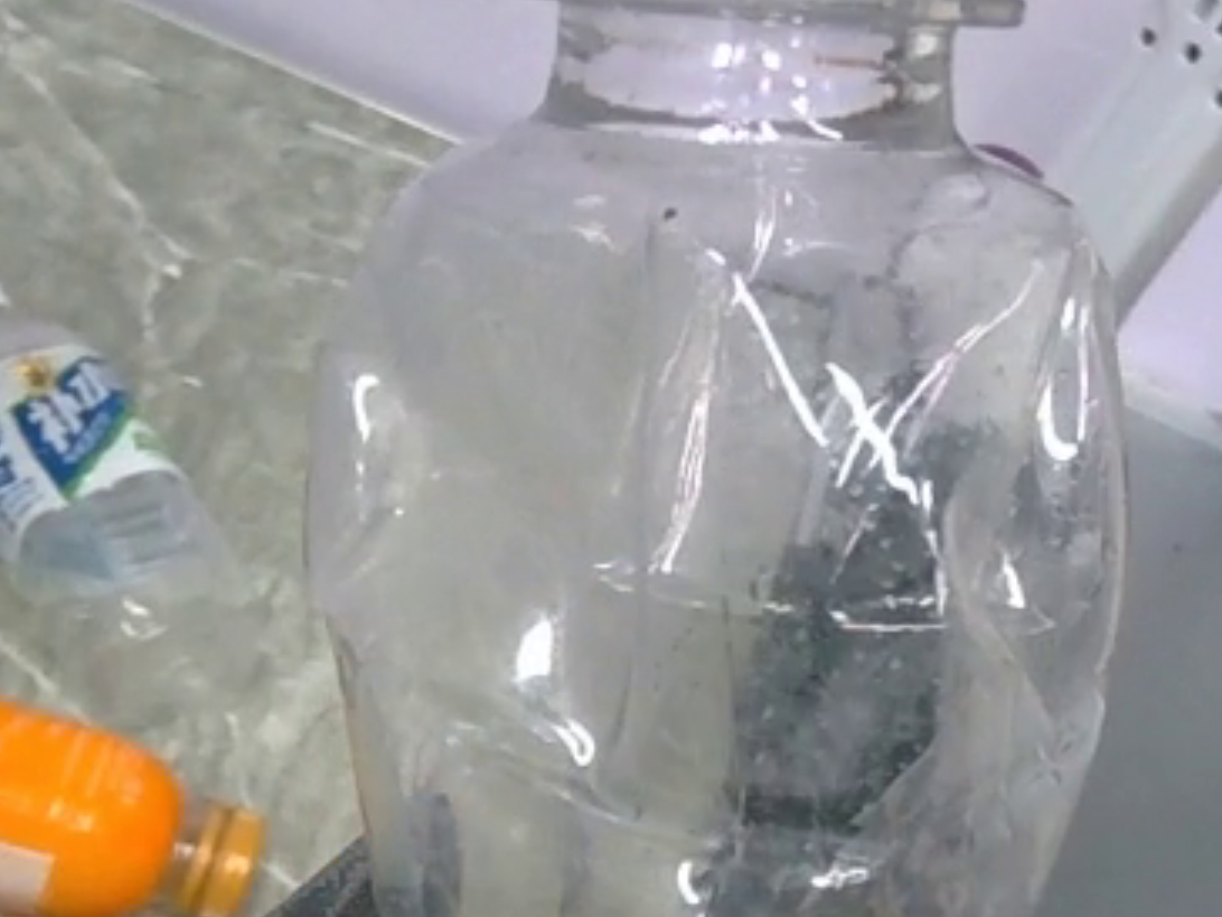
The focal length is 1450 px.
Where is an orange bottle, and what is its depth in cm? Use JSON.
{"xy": [28, 811], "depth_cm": 44.8}
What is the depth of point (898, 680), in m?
0.092
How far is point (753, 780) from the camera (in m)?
0.092
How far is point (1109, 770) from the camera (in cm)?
70.6
